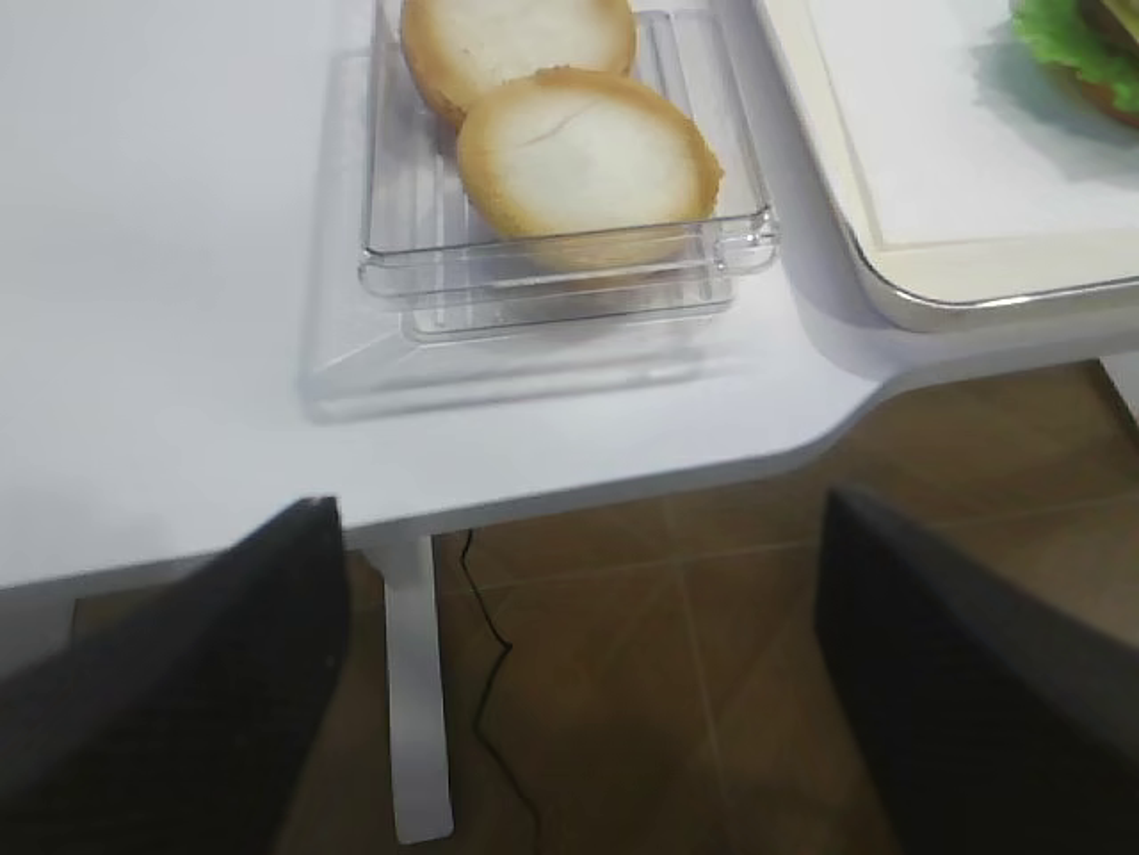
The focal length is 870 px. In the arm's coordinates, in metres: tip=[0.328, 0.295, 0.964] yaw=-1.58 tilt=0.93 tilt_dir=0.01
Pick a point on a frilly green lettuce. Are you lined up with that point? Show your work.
Frilly green lettuce: at (1070, 48)
Where the gripper would land, going straight down: (585, 761)
Offset right in the image ≈ 0.198 m
Offset up in the image ≈ 0.257 m
Image right, in the arm's axes = (cos(yaw), sin(yaw)) = (cos(-1.58), sin(-1.58)) = (-0.009, -1.000)
Image up, in the arm's axes = (-sin(yaw), cos(yaw)) = (1.000, -0.009)
Move = offset right × image right + offset up × image up = 0.198 × (-0.009, -1.000) + 0.257 × (1.000, -0.009) = (0.255, -0.200) m
New position = tip + move = (0.328, 0.295) + (0.255, -0.200) = (0.583, 0.095) m
Length of the move = √(0.255² + (-0.200)²) = 0.324 m
Lined up (within 0.02 m)? 0.324 ≥ 0.02, so no
